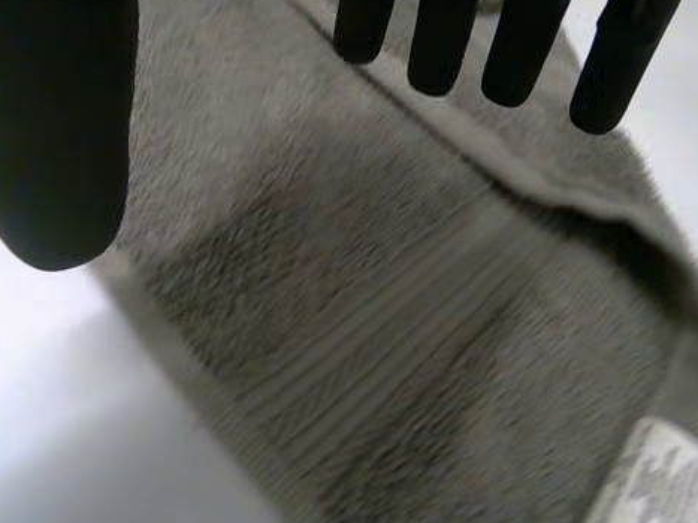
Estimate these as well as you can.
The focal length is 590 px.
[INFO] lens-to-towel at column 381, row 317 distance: 7 inches.
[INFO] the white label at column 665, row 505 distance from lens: 6 inches.
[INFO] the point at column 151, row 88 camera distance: 8 inches.
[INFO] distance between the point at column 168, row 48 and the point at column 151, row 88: 1 inch.
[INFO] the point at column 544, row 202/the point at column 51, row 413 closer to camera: The point at column 51, row 413.
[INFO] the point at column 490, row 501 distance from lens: 6 inches.
